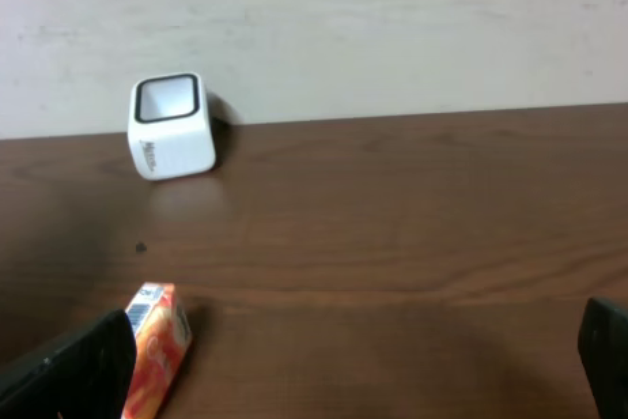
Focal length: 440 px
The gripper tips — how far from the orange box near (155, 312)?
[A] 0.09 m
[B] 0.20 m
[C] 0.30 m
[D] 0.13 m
B

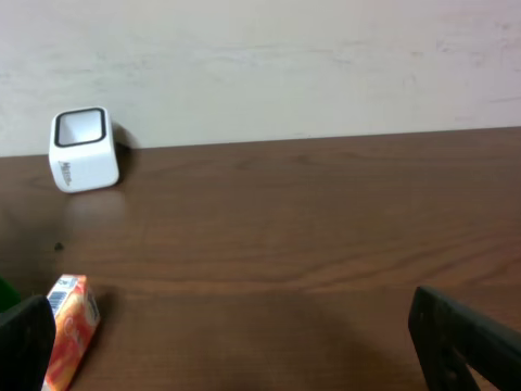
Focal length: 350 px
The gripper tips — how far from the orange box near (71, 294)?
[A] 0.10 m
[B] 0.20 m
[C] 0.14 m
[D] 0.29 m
B

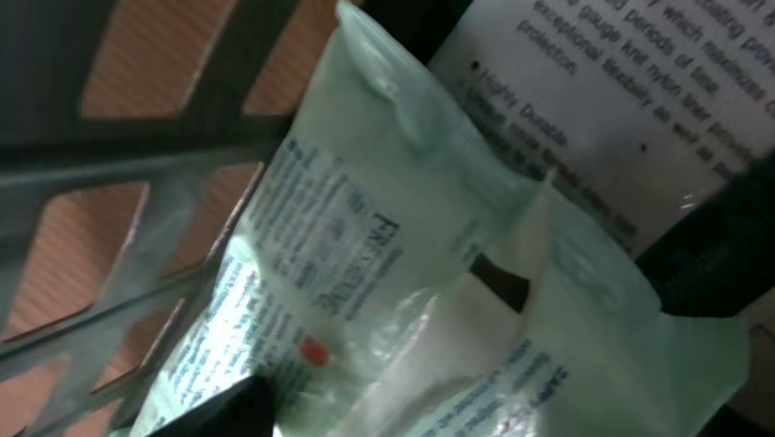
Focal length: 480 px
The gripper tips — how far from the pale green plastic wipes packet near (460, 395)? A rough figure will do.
0.03 m.

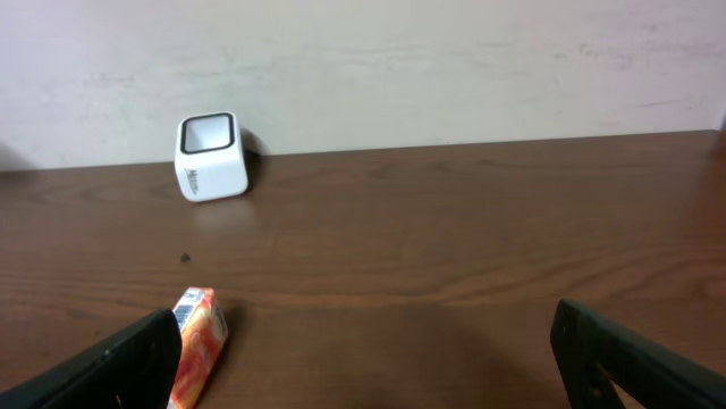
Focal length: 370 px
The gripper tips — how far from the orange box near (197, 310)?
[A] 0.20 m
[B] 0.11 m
A

